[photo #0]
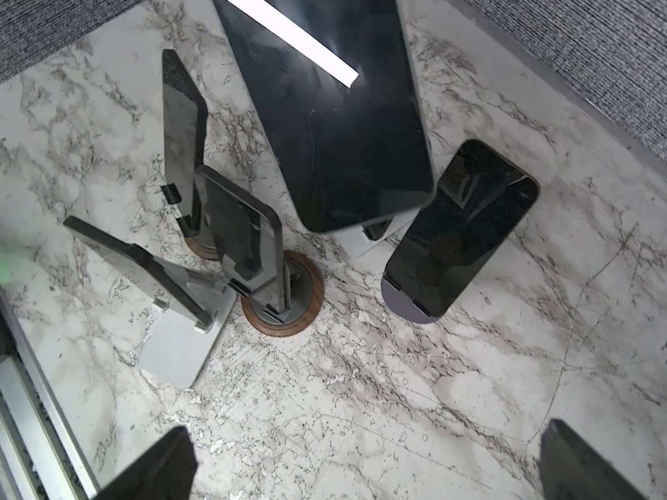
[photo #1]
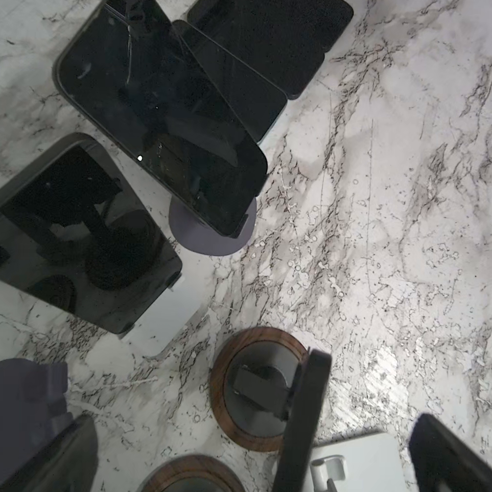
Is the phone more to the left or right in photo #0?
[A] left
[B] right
B

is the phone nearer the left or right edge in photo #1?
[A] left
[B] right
A

